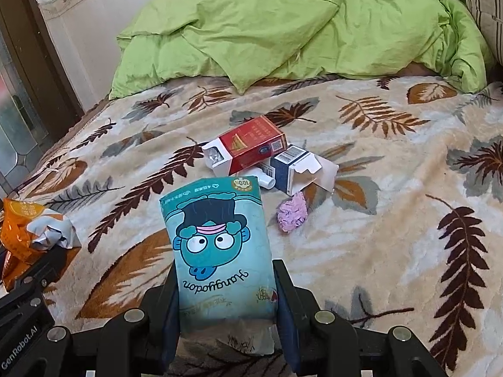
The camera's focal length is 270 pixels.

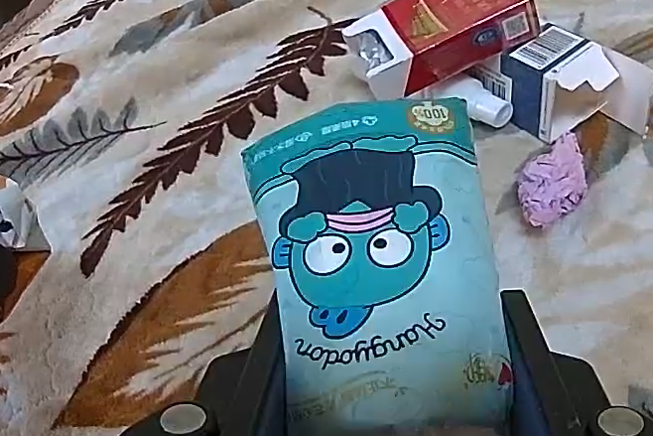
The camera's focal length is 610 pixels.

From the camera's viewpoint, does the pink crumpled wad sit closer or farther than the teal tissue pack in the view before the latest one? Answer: farther
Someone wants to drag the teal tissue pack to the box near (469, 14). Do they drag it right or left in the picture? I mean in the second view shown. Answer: right
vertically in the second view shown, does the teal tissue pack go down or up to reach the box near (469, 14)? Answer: up
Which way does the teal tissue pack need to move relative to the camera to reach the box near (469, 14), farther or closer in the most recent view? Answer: farther
